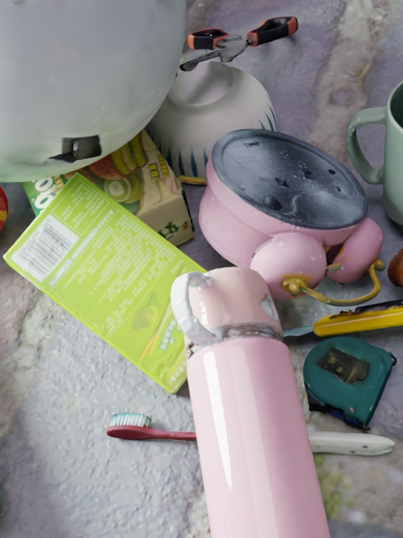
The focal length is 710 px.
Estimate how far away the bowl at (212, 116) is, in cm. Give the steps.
Opposite edges: (160, 151), (257, 79)
Actual span ≈ 10.6 cm
Span in pixels = √((257 − 160)² + (151 − 79)²) = 121 px
Distance from the camera = focal length × actual span / span in pixels = 710 × 10.6 / 121 = 62.2 cm
